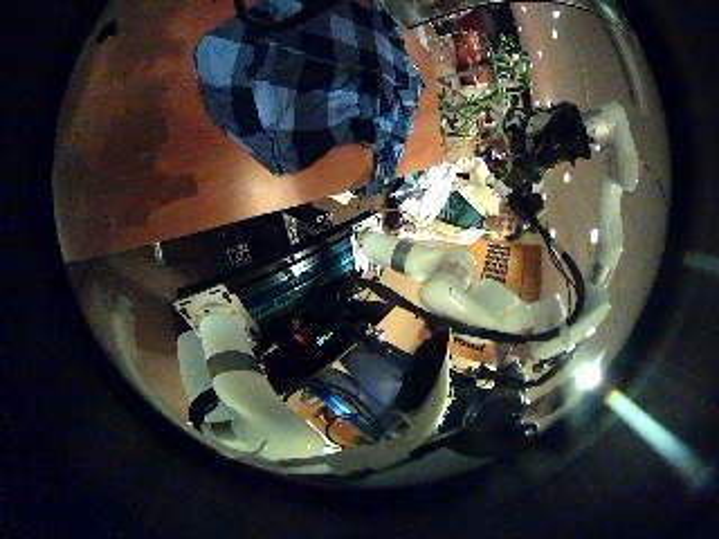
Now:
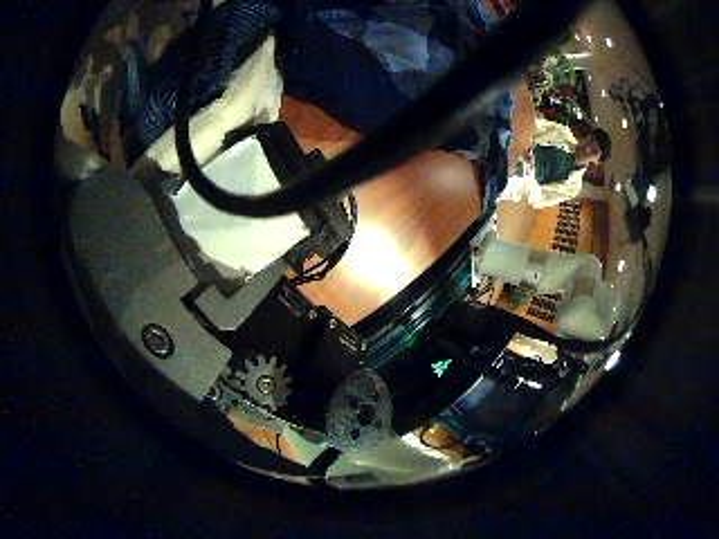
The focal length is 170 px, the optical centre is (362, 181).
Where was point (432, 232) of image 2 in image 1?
[297, 182]
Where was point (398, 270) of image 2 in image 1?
[270, 195]
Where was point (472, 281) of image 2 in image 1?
[355, 265]
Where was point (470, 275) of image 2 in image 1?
[353, 258]
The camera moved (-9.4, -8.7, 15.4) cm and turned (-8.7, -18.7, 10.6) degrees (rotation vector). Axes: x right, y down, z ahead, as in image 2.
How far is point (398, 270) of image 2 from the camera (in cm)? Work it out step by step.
Same point in image 1: (270, 195)
Lens distortion: too large to triangulate
Depth ≈ 15.2 cm
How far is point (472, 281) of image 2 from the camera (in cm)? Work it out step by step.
Same point in image 1: (355, 265)
Lens distortion: too large to triangulate
Depth ≈ 34.0 cm
